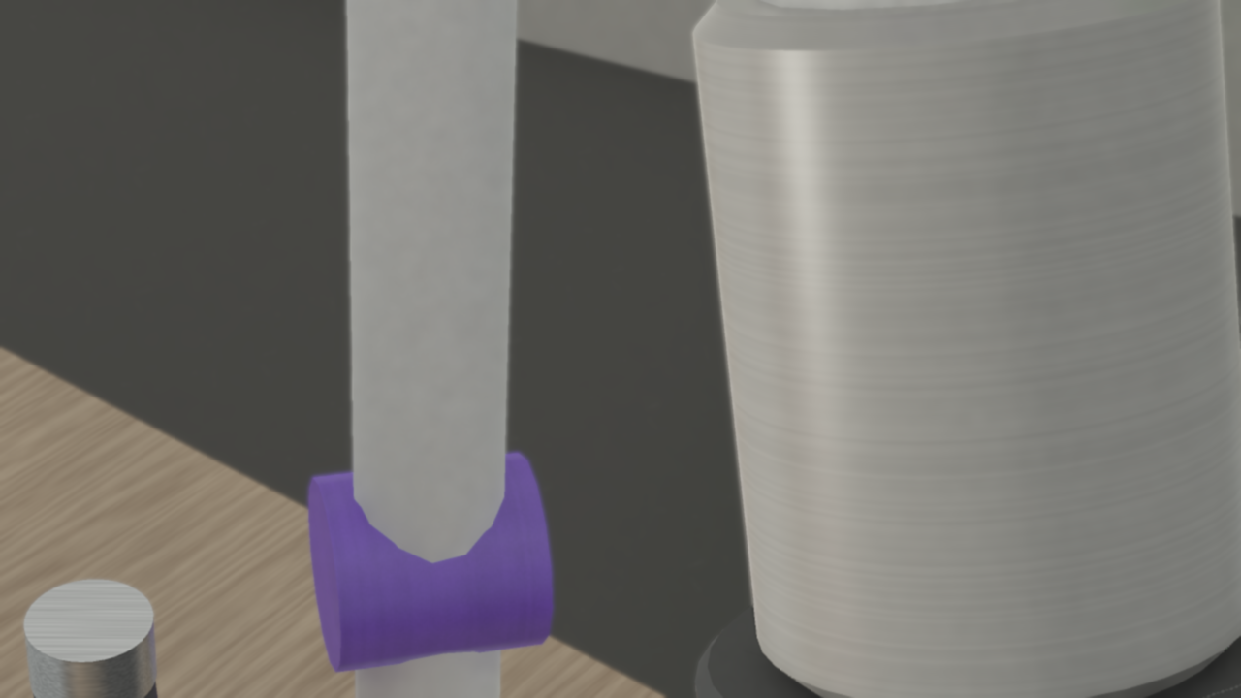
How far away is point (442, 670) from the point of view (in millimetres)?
776

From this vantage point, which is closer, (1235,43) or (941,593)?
(941,593)

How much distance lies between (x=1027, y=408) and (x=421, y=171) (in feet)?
1.353

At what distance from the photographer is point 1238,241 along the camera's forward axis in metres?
2.960

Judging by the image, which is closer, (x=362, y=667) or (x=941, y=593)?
(x=941, y=593)

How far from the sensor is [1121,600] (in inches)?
11.38

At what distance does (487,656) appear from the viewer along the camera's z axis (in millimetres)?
785

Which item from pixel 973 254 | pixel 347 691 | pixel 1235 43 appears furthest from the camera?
pixel 1235 43

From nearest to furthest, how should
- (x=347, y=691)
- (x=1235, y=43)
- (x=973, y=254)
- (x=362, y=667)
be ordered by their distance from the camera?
1. (x=973, y=254)
2. (x=362, y=667)
3. (x=347, y=691)
4. (x=1235, y=43)

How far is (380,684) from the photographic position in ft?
2.570

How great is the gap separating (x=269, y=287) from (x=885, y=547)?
8.354 ft

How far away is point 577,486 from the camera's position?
2552 millimetres

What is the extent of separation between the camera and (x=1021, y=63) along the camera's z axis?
0.898 ft

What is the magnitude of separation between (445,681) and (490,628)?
0.025 meters

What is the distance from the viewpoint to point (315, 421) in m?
2.618

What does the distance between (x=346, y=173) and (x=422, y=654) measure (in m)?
2.261

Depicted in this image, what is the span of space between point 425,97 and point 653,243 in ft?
7.345

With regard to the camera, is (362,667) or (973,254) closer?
(973,254)

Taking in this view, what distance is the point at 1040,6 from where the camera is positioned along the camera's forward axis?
275 millimetres

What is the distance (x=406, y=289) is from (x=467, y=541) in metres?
0.086

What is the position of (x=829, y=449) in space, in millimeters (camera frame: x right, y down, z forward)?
(22, 11, 291)

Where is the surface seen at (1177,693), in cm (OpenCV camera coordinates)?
(6.0, 3.7, 29.6)

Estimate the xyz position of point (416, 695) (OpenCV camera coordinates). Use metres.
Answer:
(-0.058, 0.099, 0.781)
